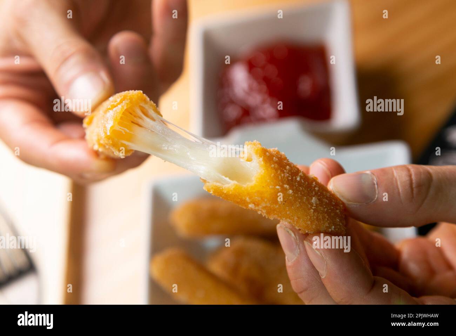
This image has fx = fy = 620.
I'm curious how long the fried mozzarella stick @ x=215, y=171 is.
About 8.8 centimeters
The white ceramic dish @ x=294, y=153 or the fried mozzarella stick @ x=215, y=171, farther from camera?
The white ceramic dish
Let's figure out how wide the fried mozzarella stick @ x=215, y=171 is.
About 2.0 centimeters
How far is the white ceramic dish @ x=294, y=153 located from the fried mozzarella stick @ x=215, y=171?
About 14.6 centimeters
